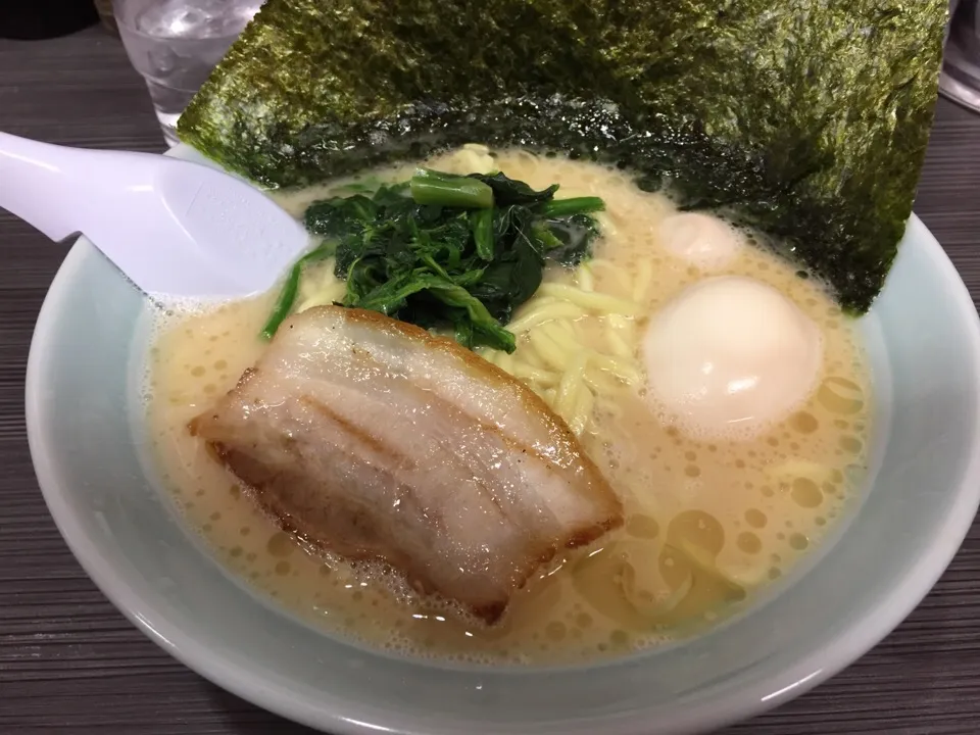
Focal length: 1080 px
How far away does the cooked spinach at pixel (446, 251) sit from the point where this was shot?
29.4 centimetres
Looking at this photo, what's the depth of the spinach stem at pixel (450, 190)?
29.9 centimetres
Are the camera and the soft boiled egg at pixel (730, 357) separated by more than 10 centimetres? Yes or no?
Yes
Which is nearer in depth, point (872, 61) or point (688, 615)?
Point (688, 615)
